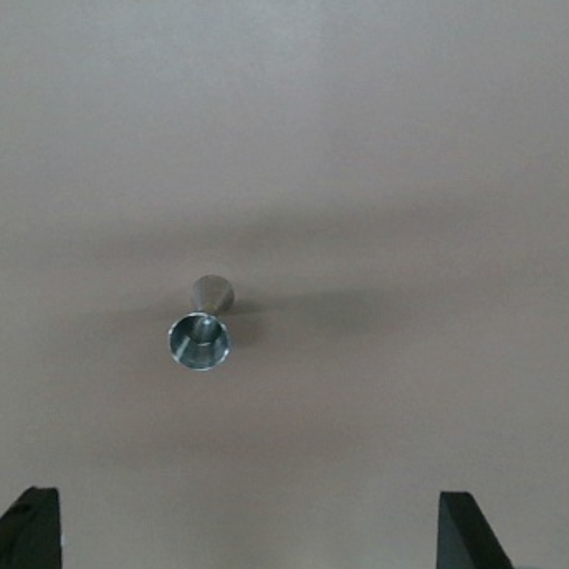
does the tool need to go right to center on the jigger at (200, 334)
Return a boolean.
False
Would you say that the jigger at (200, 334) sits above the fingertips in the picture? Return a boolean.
True.
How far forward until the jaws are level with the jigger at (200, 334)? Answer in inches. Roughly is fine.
About 14 in along the axis.
